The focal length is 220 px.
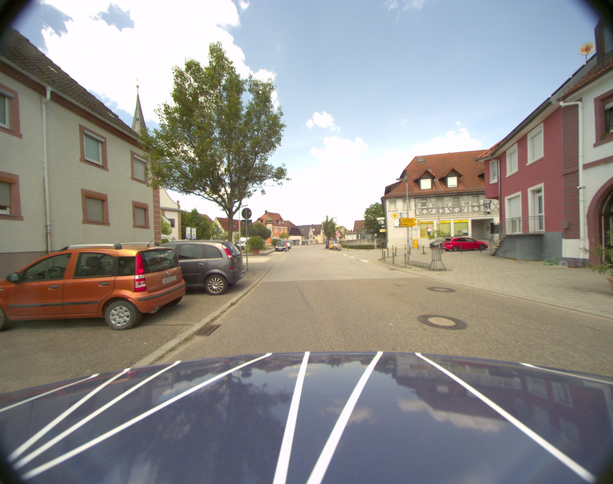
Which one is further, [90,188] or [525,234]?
[525,234]

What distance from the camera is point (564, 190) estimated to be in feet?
33.0

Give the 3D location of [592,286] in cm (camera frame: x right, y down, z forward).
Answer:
(854, 126, 646)

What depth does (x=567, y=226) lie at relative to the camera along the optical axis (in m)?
9.84

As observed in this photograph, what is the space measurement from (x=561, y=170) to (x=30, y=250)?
71.4 ft

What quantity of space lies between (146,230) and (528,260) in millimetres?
21488

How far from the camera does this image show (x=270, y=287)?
7.95 m

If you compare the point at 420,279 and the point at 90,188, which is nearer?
the point at 420,279

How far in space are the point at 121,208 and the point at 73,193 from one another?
223 cm

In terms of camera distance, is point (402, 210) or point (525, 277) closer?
point (525, 277)

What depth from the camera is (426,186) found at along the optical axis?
99.4ft

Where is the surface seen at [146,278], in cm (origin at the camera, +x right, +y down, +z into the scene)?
(-303, 65, 404)

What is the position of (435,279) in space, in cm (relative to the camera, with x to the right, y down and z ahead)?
(509, 142, 858)

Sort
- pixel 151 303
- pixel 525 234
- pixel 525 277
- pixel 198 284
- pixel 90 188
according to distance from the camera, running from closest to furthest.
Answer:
1. pixel 151 303
2. pixel 198 284
3. pixel 525 277
4. pixel 90 188
5. pixel 525 234

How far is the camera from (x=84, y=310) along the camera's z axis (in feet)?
12.2

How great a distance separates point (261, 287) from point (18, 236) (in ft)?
25.6

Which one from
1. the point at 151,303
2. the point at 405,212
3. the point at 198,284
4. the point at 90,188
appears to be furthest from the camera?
the point at 405,212

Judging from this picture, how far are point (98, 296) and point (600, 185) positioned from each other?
54.4 feet

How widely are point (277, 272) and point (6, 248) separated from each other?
30.4 ft

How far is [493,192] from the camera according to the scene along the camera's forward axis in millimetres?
16603

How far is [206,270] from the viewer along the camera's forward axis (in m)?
6.13

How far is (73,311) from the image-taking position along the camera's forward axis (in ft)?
12.1

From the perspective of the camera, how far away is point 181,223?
2480 inches
